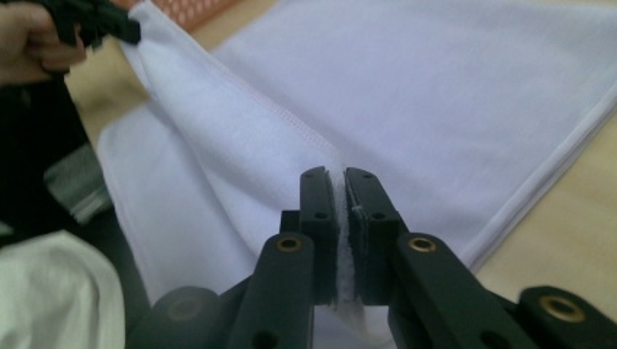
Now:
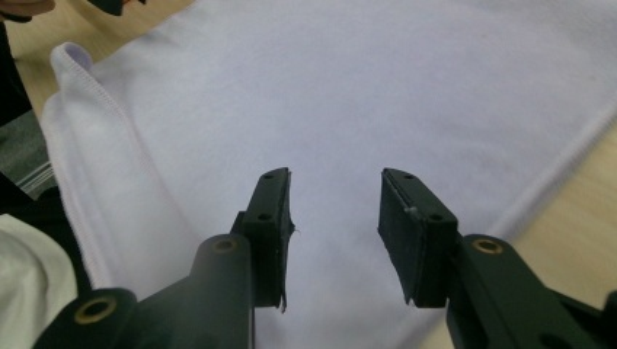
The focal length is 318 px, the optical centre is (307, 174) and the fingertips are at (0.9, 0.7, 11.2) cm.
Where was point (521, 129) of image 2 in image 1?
[518, 128]
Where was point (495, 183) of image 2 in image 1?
[495, 177]
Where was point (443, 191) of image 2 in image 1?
[447, 186]
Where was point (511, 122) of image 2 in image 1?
[509, 123]
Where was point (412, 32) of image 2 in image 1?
[417, 52]
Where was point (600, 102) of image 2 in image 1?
[591, 100]
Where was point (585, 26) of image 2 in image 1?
[576, 35]
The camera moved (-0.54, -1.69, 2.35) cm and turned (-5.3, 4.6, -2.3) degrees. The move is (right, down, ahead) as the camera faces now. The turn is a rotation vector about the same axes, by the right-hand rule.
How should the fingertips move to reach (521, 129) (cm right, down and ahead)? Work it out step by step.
Match in image 1: (518, 128)
Lens distortion: small
With the camera's turn undone = (518, 128) rotated by (5.3, -4.6, 2.3) degrees = (488, 108)
Disparity in x = 488 - 521 = -33 px
Pixels from centre = 488 - 307 = 181 px
Depth = (focal length × move right - pixels from centre × move ahead) / disparity = (318 × (-0.54) - 181 × 2.35) / (-33) = (-171.72 - 425.35) / (-33) = -597.07 / (-33) = 18.1 cm
Right of the camera = (x - centre x) × depth / focal length = (521 - 307) × 18.1 / 318 = 12.2 cm
Down from the camera = (y - centre y) × depth / focal length = (129 - 174) × 18.1 / 318 = -2.6 cm
Offset = (right, down, depth) - fingertips = (12.2, -2.6, 18.1) - (0.9, 0.7, 11.2) = (11.3, -3.3, 6.9) cm
Between the fingers? no
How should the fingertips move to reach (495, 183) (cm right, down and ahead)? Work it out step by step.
Match in image 1: (495, 177)
Lens distortion: small
With the camera's turn undone = (495, 177) rotated by (5.3, -4.6, 2.3) degrees = (463, 155)
Disparity in x = 463 - 495 = -32 px
Pixels from centre = 463 - 307 = 156 px
Depth = (focal length × move right - pixels from centre × move ahead) / disparity = (318 × (-0.54) - 156 × 2.35) / (-32) = (-171.72 - 366.6) / (-32) = -538.32 / (-32) = 16.8 cm
Right of the camera = (x - centre x) × depth / focal length = (495 - 307) × 16.8 / 318 = 9.9 cm
Down from the camera = (y - centre y) × depth / focal length = (183 - 174) × 16.8 / 318 = 0.5 cm
Offset = (right, down, depth) - fingertips = (9.9, 0.5, 16.8) - (0.9, 0.7, 11.2) = (9.0, -0.2, 5.6) cm
Between the fingers? no
